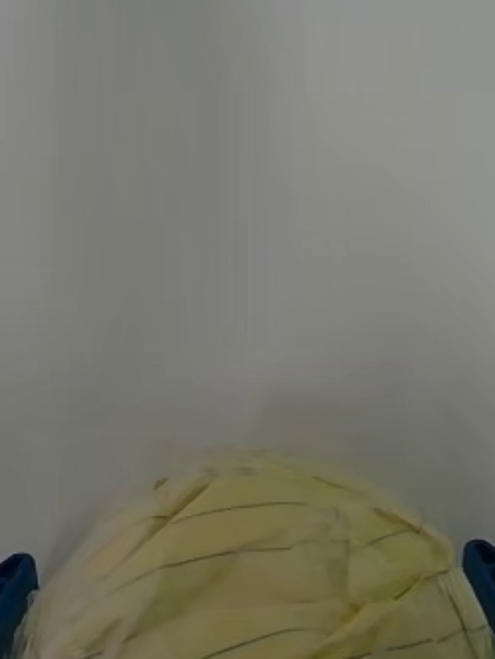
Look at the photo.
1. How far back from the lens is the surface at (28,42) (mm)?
around 166 millimetres
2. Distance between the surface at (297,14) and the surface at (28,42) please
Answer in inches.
around 2.2 inches
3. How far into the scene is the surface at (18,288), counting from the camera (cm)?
around 15.8 centimetres
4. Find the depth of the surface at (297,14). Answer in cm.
around 16.4 centimetres
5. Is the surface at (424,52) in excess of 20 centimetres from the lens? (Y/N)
N
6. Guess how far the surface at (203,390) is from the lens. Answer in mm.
around 154 millimetres
